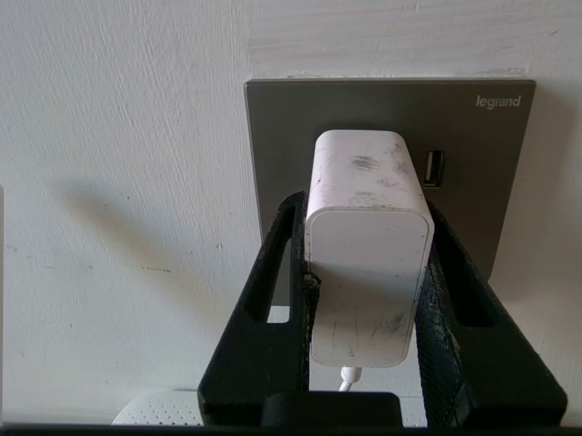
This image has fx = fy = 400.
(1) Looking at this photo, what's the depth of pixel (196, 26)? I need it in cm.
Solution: 11.9 centimeters.
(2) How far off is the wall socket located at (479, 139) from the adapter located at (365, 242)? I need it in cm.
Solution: 5.3 centimeters.
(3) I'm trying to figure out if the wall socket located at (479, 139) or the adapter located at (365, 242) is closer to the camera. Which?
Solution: The adapter.
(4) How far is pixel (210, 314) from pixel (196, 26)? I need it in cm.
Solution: 11.1 centimeters.
